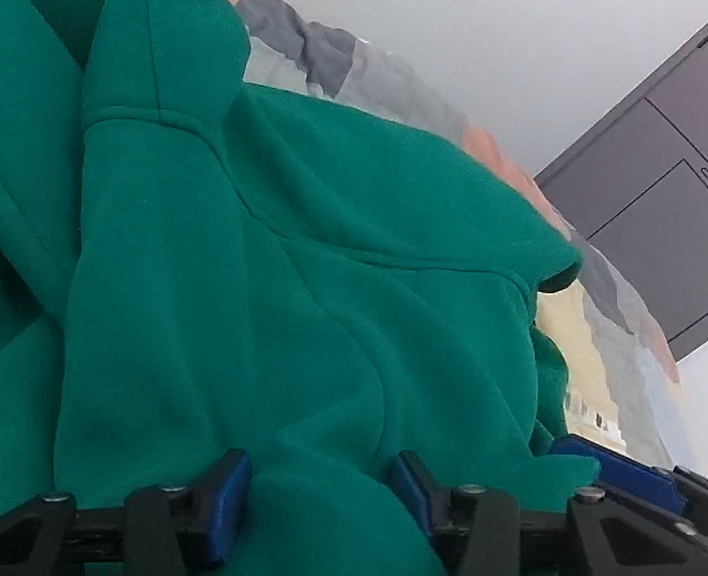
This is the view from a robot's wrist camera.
So which is further, the point at (592, 285) or the point at (54, 292)?
The point at (592, 285)
Estimate depth: the point at (698, 438). Measure in m.
1.088 m
Has the point at (574, 111) got more than 3 m of space between it and the camera? Answer yes or no.
No
Give me the depth of the point at (101, 92). Measure in m.
0.170 m
For this image, determine the depth of the point at (627, 266). Measure in m.
1.478 m
Checking: how far is the point at (438, 4) from my camera right now? Measure in m.
1.484 m
